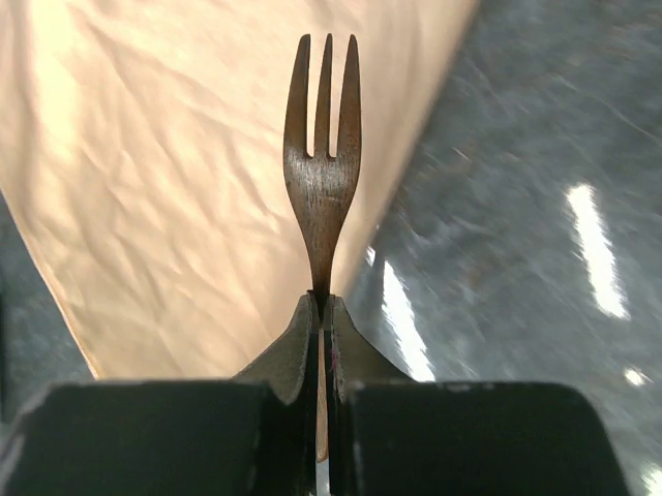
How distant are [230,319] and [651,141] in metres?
0.205

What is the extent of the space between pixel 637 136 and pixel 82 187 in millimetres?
278

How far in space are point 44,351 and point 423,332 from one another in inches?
11.24

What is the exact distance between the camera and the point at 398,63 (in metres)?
0.163

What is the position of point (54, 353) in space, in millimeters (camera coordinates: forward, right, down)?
(299, -206, 78)

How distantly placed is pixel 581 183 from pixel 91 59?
245 mm

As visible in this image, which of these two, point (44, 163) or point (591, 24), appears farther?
point (44, 163)

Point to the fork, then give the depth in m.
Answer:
(323, 165), 0.123 m

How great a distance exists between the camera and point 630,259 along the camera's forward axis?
0.502ft

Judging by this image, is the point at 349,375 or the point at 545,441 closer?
the point at 545,441

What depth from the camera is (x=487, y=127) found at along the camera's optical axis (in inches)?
6.24

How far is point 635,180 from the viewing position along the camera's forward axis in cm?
14.6

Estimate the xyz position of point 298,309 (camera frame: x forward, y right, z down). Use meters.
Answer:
(0.129, -0.010, 0.019)

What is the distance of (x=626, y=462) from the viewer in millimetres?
173

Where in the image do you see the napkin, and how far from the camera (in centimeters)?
[155,186], 22.3 centimeters

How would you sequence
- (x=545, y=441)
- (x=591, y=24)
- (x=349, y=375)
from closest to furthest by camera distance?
(x=545, y=441)
(x=349, y=375)
(x=591, y=24)

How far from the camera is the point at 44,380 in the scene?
1.027ft

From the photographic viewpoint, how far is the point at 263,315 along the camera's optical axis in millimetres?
217

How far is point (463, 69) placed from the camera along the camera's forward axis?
0.156 metres
